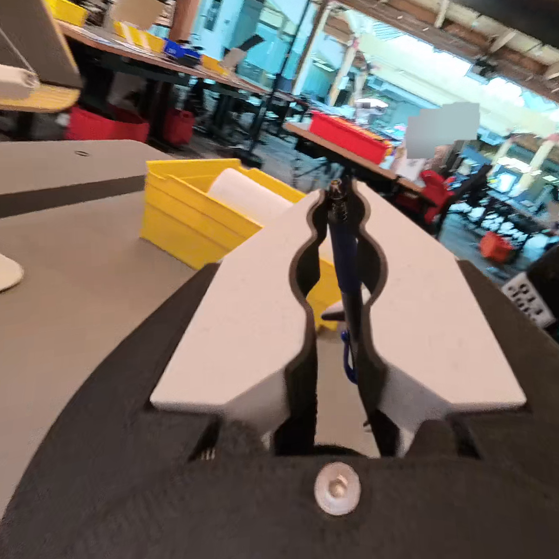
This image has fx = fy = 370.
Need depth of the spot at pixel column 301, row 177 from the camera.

Around 4.267 meters.

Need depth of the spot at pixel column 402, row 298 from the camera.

Around 0.082 meters.

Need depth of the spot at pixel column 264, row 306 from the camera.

Around 0.085 meters.

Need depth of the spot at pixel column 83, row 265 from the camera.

Around 0.437 meters.

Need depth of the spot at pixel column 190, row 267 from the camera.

Around 0.504 meters.

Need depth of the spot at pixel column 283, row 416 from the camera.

Around 0.080 meters.

